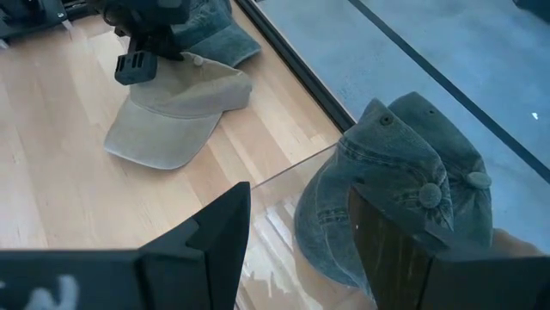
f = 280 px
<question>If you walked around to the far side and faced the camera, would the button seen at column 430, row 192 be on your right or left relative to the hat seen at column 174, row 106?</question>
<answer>left</answer>
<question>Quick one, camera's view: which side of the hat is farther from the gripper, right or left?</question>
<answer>left</answer>
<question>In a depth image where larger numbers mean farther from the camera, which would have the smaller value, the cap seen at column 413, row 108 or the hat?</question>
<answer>the cap</answer>
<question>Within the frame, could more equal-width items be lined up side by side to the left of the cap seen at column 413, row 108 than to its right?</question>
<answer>yes</answer>
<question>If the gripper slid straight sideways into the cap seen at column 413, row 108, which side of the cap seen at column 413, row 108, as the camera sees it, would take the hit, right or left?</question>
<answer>left</answer>
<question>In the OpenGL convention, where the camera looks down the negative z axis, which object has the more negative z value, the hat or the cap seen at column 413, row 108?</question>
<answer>the hat</answer>
